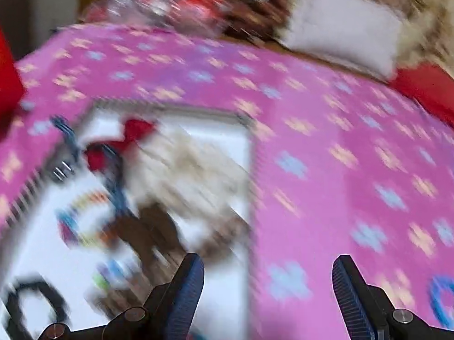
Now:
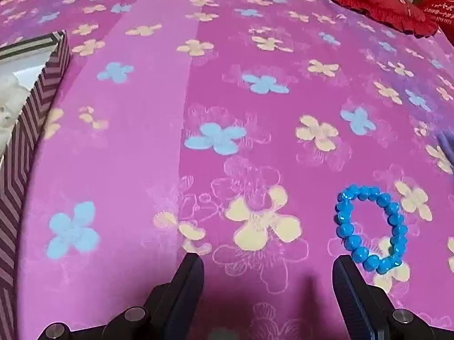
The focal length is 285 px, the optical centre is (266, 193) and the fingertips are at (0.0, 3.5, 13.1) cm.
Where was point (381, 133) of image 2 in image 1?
out of view
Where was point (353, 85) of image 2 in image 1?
[442, 203]
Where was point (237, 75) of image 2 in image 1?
[374, 188]
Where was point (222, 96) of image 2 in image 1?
[366, 203]
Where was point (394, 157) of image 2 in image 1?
out of view
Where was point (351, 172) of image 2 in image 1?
[439, 268]
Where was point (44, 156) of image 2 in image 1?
[258, 226]
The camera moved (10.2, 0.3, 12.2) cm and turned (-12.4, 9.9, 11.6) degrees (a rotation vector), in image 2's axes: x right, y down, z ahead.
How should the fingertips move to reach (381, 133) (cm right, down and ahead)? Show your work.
Match in image 1: out of view, so can't triangulate
Estimated depth ≈ 25.8 cm
Right of the camera ≈ 11.2 cm
Down from the camera ≈ -5.9 cm
From the fingertips = (right, down, depth) - fingertips = (11.2, -5.9, 25.8) - (0.0, 3.5, 13.1) = (11.2, -9.4, 12.7) cm
Between the fingers? no
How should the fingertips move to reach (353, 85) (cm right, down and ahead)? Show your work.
Match in image 1: (442, 203)
Lens distortion: too large to triangulate
Estimated depth ≈ 30.2 cm
Right of the camera ≈ 10.1 cm
Down from the camera ≈ -12.6 cm
From the fingertips = (right, down, depth) - fingertips = (10.1, -12.6, 30.2) - (0.0, 3.5, 13.1) = (10.1, -16.1, 17.1) cm
Between the fingers? no
